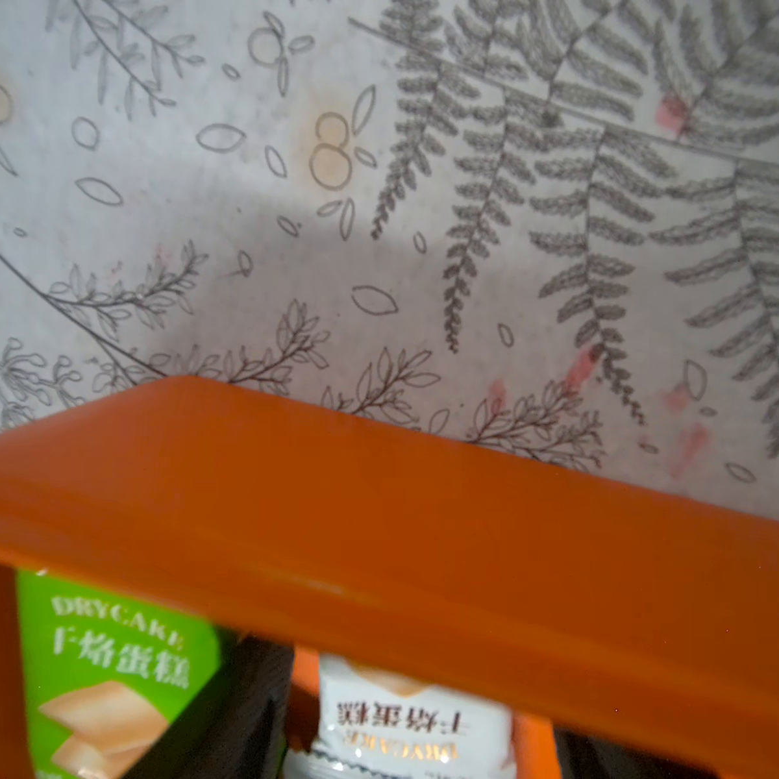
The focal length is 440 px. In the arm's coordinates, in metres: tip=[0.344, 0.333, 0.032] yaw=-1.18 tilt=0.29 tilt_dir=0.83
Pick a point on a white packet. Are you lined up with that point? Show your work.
White packet: pixel (404, 728)
Going straight down, the gripper lands at: (428, 587)
Offset right in the picture ≈ -0.004 m
Offset up in the picture ≈ -0.022 m
Picture right, in the arm's axes = (cos(yaw), sin(yaw)) = (cos(-1.18), sin(-1.18)) = (0.381, -0.925)
Picture up, in the arm's axes = (-sin(yaw), cos(yaw)) = (0.925, 0.381)
Move = offset right × picture right + offset up × picture up = -0.004 × (0.381, -0.925) + (-0.022) × (0.925, 0.381) = (-0.022, -0.005) m
Goal = tip + move = (0.344, 0.333) + (-0.022, -0.005) = (0.322, 0.328) m
Length of the move = √((-0.022)² + (-0.005)²) = 0.023 m
Lined up (within 0.02 m)? 0.023 ≥ 0.02, so no
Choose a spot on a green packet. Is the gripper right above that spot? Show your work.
Green packet: pixel (118, 658)
Going straight down, the gripper lands at: (428, 587)
Offset right in the picture ≈ -0.058 m
Offset up in the picture ≈ 0.002 m
Picture right, in the arm's axes = (cos(yaw), sin(yaw)) = (cos(-1.18), sin(-1.18)) = (0.381, -0.925)
Picture up, in the arm's axes = (-sin(yaw), cos(yaw)) = (0.925, 0.381)
Move = offset right × picture right + offset up × picture up = -0.058 × (0.381, -0.925) + 0.002 × (0.925, 0.381) = (-0.020, 0.054) m
Goal = tip + move = (0.344, 0.333) + (-0.020, 0.054) = (0.324, 0.387) m
Length of the move = √((-0.020)² + 0.054²) = 0.058 m
Lined up (within 0.02 m)? 0.058 ≥ 0.02, so no
